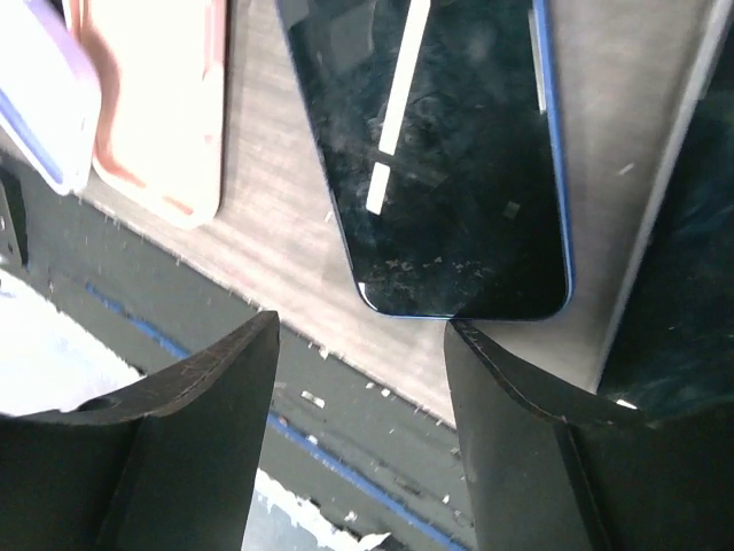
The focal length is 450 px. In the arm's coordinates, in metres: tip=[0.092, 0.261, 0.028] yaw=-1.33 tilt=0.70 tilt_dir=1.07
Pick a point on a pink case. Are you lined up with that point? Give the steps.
Pink case: pixel (161, 103)
Spot straight below the gripper: (379, 313)
Gap right in the image ≈ -0.104 m
Gap up in the image ≈ 0.066 m
Image right, in the arm's axes = (cos(yaw), sin(yaw)) = (cos(-1.33), sin(-1.33)) = (0.238, -0.971)
Image up, in the arm's axes = (-sin(yaw), cos(yaw)) = (0.971, 0.238)
Move = gap right × image right + gap up × image up = -0.104 × (0.238, -0.971) + 0.066 × (0.971, 0.238) = (0.039, 0.117) m
Goal = tip + move = (0.092, 0.261) + (0.039, 0.117) = (0.131, 0.378) m
Distance to move = √(0.039² + 0.117²) = 0.123 m
Lined up (within 0.02 m)? 0.123 ≥ 0.02, so no
